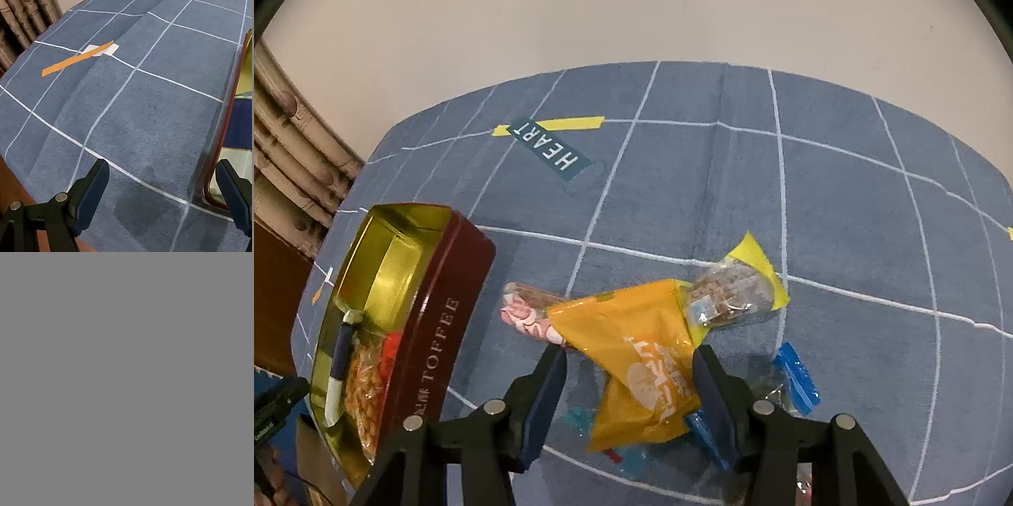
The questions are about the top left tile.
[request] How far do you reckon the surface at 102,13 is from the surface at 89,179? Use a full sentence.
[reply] The surface at 102,13 and the surface at 89,179 are 350 millimetres apart.
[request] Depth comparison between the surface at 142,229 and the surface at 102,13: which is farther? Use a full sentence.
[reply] Of the surface at 142,229 and the surface at 102,13, the one sitting further away is the surface at 102,13.
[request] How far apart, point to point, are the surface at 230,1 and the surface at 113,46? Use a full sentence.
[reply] Measured point to point, the surface at 230,1 and the surface at 113,46 are 308 millimetres apart.
